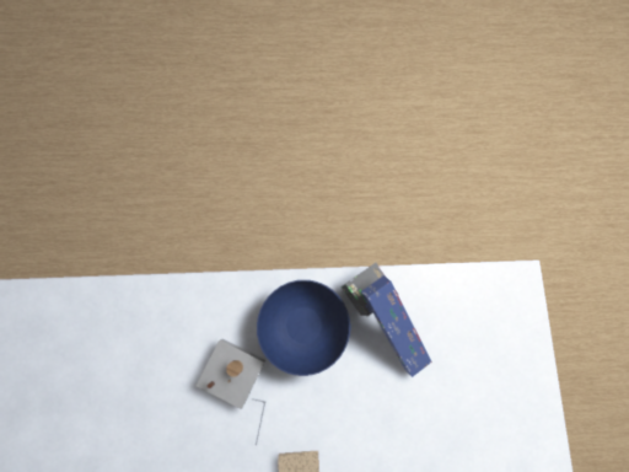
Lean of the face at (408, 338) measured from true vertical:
55 deg
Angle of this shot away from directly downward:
12 deg
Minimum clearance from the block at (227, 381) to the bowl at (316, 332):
23 mm
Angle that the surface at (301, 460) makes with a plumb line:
78 deg
